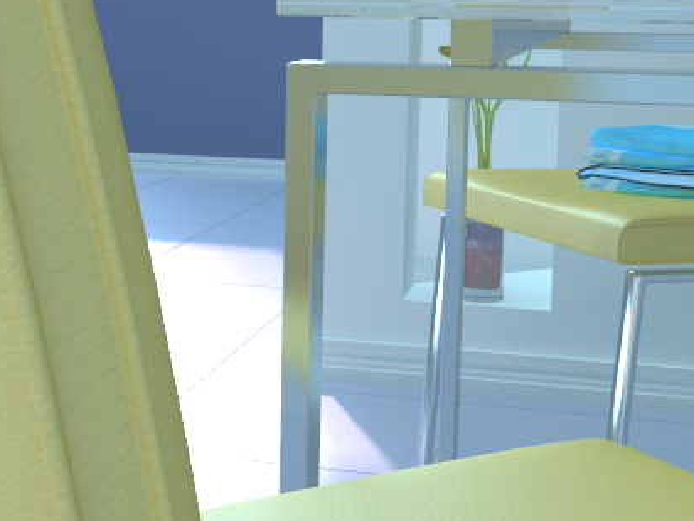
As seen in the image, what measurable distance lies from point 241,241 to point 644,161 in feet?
6.36

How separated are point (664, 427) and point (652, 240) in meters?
0.74

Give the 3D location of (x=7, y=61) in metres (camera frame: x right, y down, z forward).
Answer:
(-0.04, -0.03, 0.19)

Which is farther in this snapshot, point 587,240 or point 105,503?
point 587,240

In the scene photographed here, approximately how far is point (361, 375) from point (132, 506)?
6.76ft

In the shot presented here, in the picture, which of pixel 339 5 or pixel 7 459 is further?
pixel 339 5

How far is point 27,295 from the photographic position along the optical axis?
198 mm

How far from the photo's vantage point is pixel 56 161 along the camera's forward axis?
200 mm

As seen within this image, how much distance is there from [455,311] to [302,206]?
66 centimetres

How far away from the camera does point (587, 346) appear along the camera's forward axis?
2.21 meters

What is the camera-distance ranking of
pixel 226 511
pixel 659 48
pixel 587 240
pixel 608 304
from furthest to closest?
pixel 608 304 > pixel 587 240 > pixel 659 48 > pixel 226 511

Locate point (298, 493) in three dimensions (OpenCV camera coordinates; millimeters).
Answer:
(-21, 99, 645)

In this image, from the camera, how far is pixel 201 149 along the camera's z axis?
15.0 ft

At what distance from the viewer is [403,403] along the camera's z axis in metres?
2.17

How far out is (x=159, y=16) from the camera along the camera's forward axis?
4524 mm

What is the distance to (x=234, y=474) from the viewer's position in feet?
6.02

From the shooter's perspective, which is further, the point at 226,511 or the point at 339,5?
the point at 339,5

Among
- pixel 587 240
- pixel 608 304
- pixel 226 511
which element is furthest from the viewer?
pixel 608 304

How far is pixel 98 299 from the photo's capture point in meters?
0.21

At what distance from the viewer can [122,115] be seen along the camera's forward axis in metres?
4.60

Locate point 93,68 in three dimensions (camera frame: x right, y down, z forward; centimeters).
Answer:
(-4, -3, 21)

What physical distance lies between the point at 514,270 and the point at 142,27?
234 cm

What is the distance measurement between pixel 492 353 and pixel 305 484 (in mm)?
1440
